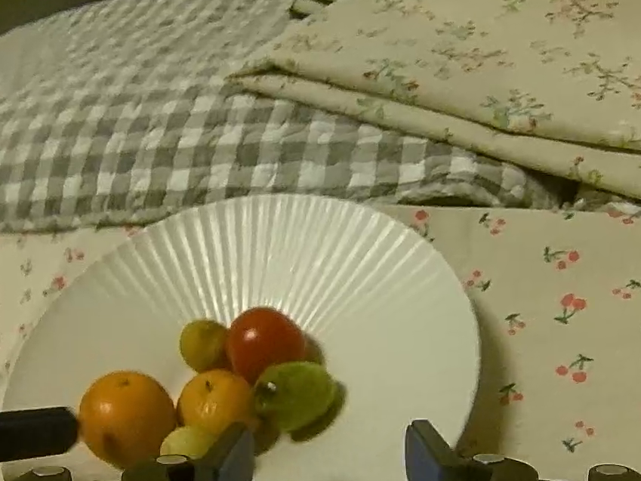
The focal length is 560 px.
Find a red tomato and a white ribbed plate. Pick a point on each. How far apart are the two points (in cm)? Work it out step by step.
Red tomato: pixel (263, 337), depth ≈ 23.6 cm
White ribbed plate: pixel (389, 317), depth ≈ 24.5 cm
Difference across the image ≈ 5.5 cm
Depth difference = 24.5 - 23.6 = 0.9 cm
Straight-line distance = sqrt(difference across the image^2 + depth difference^2) = sqrt(5.5^2 + 0.9^2) = 5.6 cm
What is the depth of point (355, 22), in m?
0.415
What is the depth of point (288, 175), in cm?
33.2
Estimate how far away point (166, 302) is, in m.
0.282
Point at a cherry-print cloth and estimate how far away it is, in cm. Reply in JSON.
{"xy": [624, 344], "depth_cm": 22.3}
